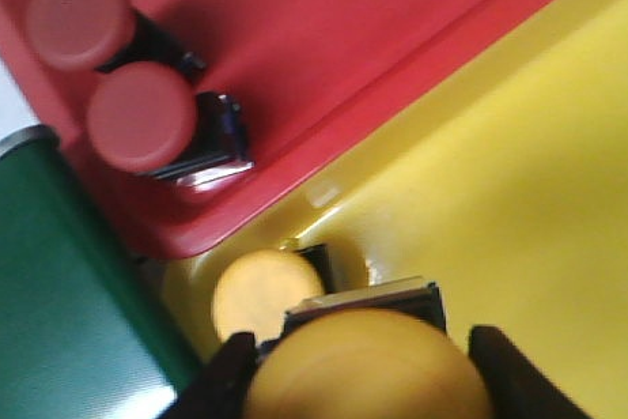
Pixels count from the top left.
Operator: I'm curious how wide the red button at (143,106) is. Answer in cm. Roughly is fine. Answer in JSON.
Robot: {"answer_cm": 4}
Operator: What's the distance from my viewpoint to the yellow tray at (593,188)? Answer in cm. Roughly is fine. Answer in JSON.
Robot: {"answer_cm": 29}
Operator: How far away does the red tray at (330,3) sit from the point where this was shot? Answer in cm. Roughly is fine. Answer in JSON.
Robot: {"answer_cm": 30}
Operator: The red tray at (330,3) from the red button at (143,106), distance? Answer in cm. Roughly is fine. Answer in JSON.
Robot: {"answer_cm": 11}
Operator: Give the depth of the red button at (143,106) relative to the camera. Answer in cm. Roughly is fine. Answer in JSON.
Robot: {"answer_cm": 23}
